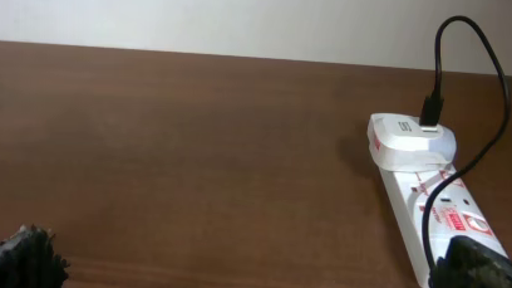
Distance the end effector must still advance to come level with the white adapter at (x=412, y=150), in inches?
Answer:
9.0 inches
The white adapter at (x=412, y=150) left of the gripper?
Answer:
Nope
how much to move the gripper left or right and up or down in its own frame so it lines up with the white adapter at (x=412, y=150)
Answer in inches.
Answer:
5.3 inches to the right, 4.3 inches down
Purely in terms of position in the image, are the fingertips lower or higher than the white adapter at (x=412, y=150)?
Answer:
Lower
